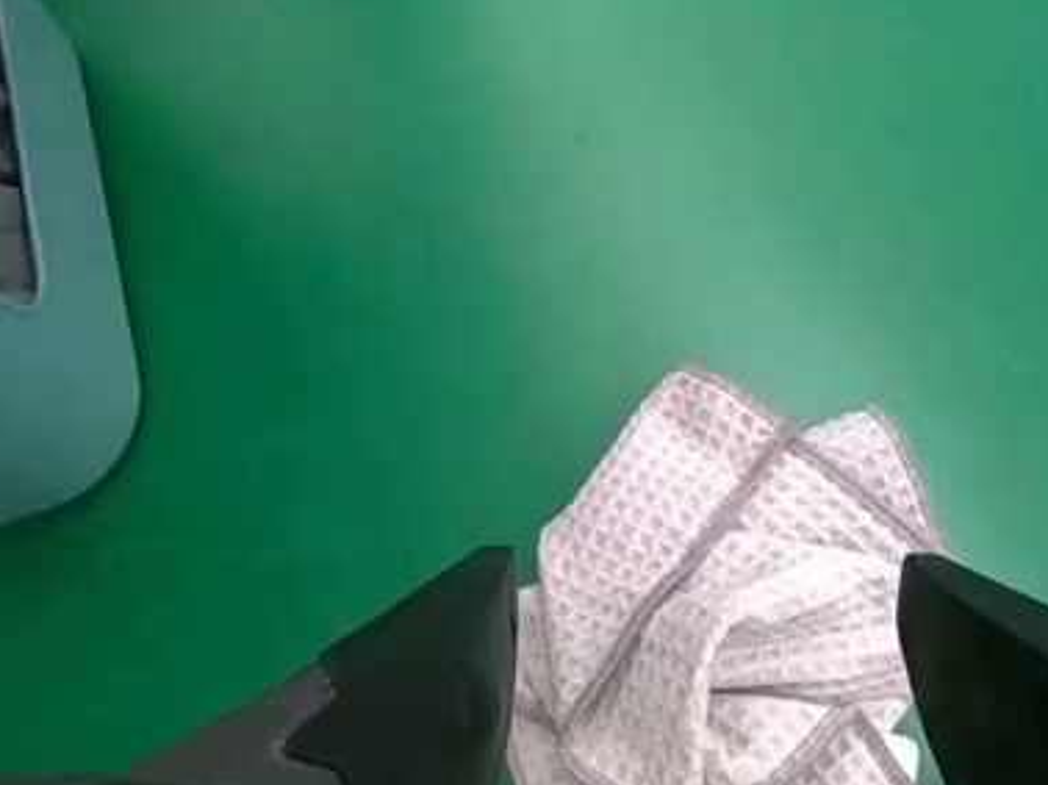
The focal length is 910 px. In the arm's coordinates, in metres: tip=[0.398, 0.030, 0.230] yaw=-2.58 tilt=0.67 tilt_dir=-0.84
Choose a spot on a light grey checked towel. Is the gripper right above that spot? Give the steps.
Light grey checked towel: pixel (736, 656)
Spot straight below the gripper: (741, 662)
Gap right in the picture ≈ -0.001 m
Gap up in the picture ≈ 0.002 m
Picture right, in the arm's axes = (cos(yaw), sin(yaw)) = (cos(-2.58), sin(-2.58)) = (-0.846, -0.533)
Picture up, in the arm's axes = (-sin(yaw), cos(yaw)) = (0.533, -0.846)
Move = gap right * picture right + gap up * picture up = -0.001 * (-0.846, -0.533) + 0.002 * (0.533, -0.846) = (0.002, -0.001) m
Goal = tip + move = (0.398, 0.030) + (0.002, -0.001) = (0.400, 0.029) m
Distance to move = sqrt(0.002^2 + (-0.001)^2) = 0.002 m
Lined up (within 0.02 m)? 0.002 < 0.02, so yes
